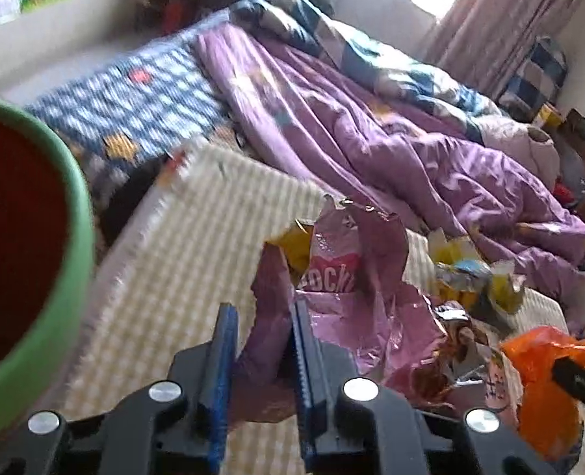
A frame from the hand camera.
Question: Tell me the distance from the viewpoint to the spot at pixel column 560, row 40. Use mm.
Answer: 2205

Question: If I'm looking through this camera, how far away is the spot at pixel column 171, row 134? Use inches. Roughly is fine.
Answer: 37

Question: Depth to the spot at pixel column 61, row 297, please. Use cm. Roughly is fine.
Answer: 17

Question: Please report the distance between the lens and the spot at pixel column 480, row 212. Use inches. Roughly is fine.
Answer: 43

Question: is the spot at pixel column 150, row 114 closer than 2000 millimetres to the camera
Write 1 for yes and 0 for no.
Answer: 1

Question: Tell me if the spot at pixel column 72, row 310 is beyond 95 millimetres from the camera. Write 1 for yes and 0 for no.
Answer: 1

